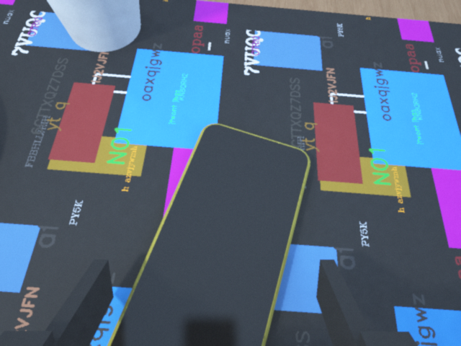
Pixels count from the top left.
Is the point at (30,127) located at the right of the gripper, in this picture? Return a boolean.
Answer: False
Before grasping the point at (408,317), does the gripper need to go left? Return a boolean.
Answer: False
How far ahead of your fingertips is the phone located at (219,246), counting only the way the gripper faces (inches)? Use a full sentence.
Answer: Only counting the approach direction, the phone located at (219,246) is forward of the fingertip plane by 0.8 in.
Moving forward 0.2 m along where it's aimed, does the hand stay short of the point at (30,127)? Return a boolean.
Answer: False
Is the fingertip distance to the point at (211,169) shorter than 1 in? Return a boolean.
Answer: False
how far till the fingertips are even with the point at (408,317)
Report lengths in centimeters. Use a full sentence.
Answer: In the gripper's forward direction, the gap from the tips to the point at (408,317) measures 0.5 cm.
